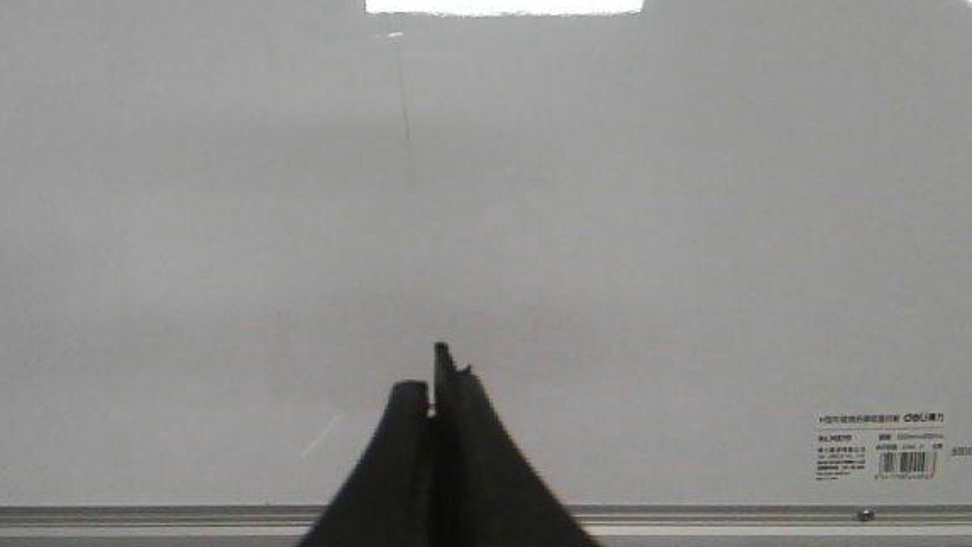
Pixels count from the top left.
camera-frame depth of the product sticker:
31.5 cm
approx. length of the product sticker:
4.8 cm
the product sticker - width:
2.6 cm
